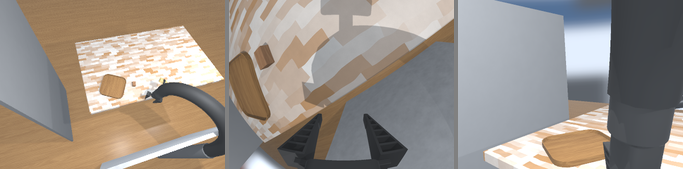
What distance separates the block seen at column 264, row 57 from the camera?
[a] 148 millimeters
[b] 301 millimeters
Answer:
a
Which lies at the greater depth: the spot at pixel column 257, row 37 or the tray seen at column 247, row 87?
[a] the spot at pixel column 257, row 37
[b] the tray seen at column 247, row 87
Answer:
b
Report the depth value at the spot at pixel column 345, row 158.
[a] 765 millimeters
[b] 177 millimeters
[c] 289 millimeters
[d] 470 millimeters
Answer:
d
